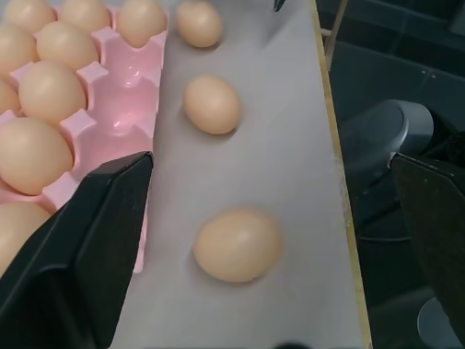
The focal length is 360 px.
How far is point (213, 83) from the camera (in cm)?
24.9
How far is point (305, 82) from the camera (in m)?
0.30
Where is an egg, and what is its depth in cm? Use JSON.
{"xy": [31, 156], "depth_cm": 19.5}
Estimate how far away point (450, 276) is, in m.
0.08
